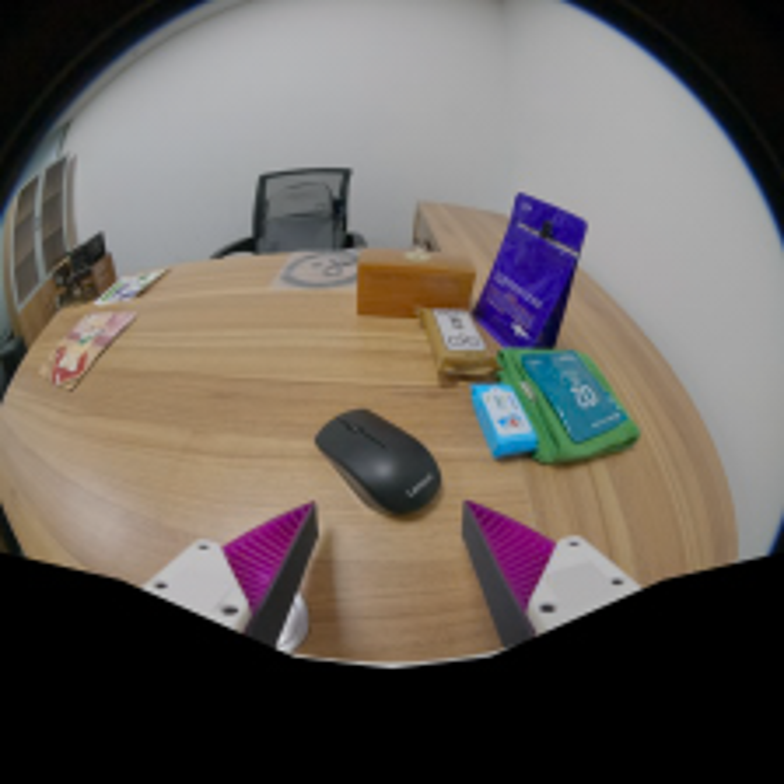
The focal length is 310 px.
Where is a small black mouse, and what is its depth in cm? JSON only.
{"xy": [386, 467], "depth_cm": 21.5}
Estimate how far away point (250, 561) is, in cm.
9.3
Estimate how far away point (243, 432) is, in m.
0.26
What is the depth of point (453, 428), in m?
0.28
